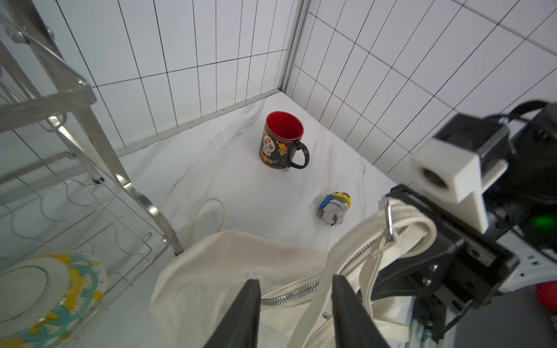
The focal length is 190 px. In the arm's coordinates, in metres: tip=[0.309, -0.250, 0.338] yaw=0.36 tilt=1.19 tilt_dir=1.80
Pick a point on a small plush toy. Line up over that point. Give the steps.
Small plush toy: at (334, 208)
Spot straight below the gripper: (231, 332)
Offset right in the picture ≈ 0.203 m
Offset up in the picture ≈ 0.226 m
Picture right, in the arm's axes = (cos(yaw), sin(yaw)) = (cos(0.36), sin(0.36)) = (0.936, 0.352)
Picture up, in the arm's axes = (-sin(yaw), cos(yaw)) = (-0.352, 0.936)
Move = offset right · picture right + offset up · picture up = 0.203 · (0.936, 0.352) + 0.226 · (-0.352, 0.936) = (0.110, 0.283) m
New position = tip + move = (0.309, -0.250) + (0.110, 0.283) = (0.419, 0.033) m
Distance to move = √(0.110² + 0.283²) = 0.304 m
Lined up before moving (within 0.02 m)? 0.304 ≥ 0.02, so no
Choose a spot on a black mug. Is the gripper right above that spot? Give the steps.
Black mug: at (281, 141)
Spot straight below the gripper: (231, 332)
Offset right in the picture ≈ 0.048 m
Offset up in the picture ≈ 0.335 m
Picture right, in the arm's axes = (cos(yaw), sin(yaw)) = (cos(0.36), sin(0.36)) = (0.936, 0.352)
Picture up, in the arm's axes = (-sin(yaw), cos(yaw)) = (-0.352, 0.936)
Move = offset right · picture right + offset up · picture up = 0.048 · (0.936, 0.352) + 0.335 · (-0.352, 0.936) = (-0.073, 0.330) m
New position = tip + move = (0.309, -0.250) + (-0.073, 0.330) = (0.236, 0.080) m
Distance to move = √((-0.073)² + 0.330²) = 0.338 m
Lined up (within 0.02 m)? 0.338 ≥ 0.02, so no
